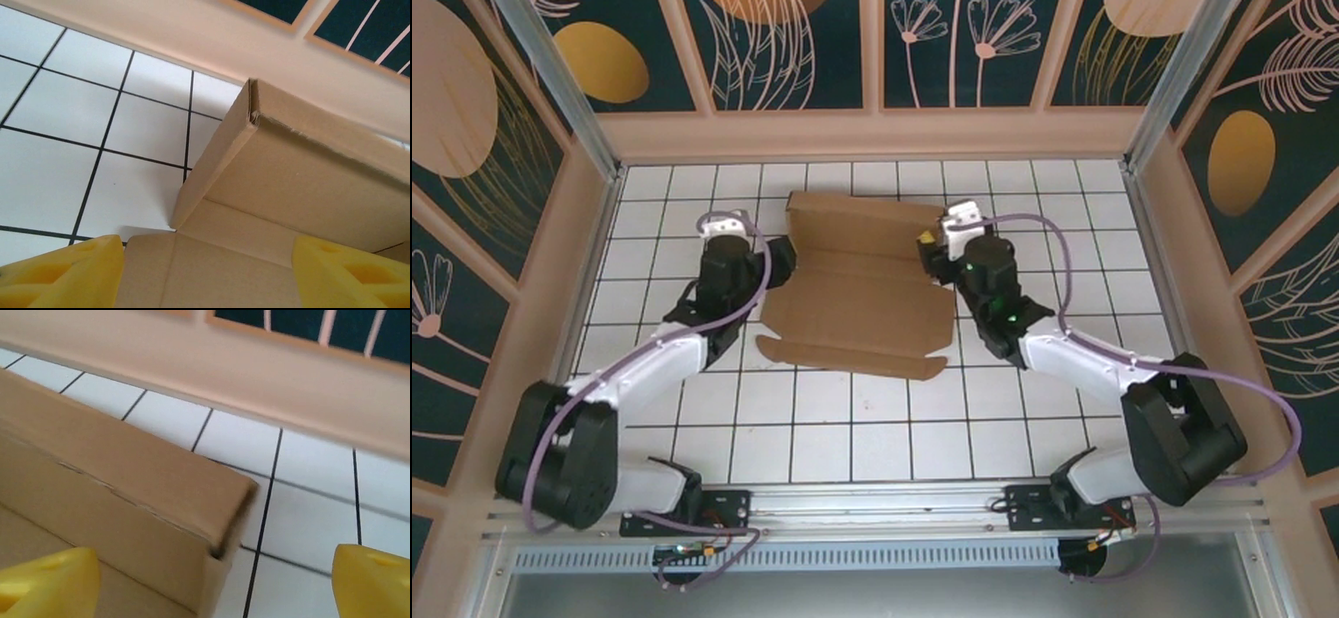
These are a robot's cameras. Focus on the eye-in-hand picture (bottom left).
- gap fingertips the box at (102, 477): 0.089 meters.
